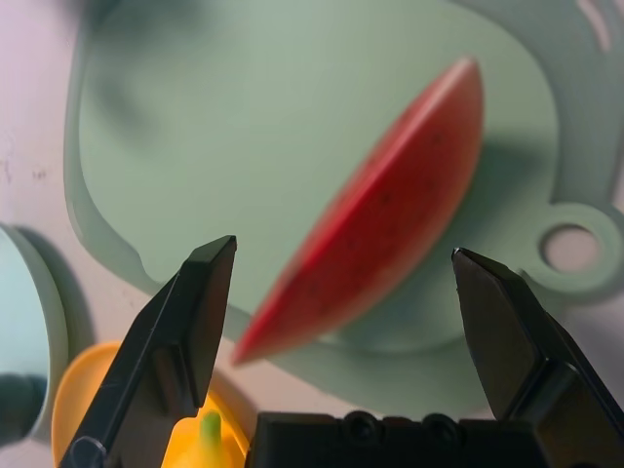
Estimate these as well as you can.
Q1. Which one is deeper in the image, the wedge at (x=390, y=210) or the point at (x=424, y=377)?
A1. The point at (x=424, y=377).

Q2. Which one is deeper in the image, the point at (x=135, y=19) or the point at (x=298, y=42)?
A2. The point at (x=135, y=19).

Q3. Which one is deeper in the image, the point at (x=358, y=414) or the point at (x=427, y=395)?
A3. The point at (x=427, y=395).

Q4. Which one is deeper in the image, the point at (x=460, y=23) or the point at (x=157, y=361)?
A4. The point at (x=460, y=23).

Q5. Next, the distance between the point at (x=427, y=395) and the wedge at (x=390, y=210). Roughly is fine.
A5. 4 inches.

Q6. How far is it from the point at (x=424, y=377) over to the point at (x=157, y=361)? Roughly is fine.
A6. 6 inches.

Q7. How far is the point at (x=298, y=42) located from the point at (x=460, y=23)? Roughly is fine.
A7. 3 inches.

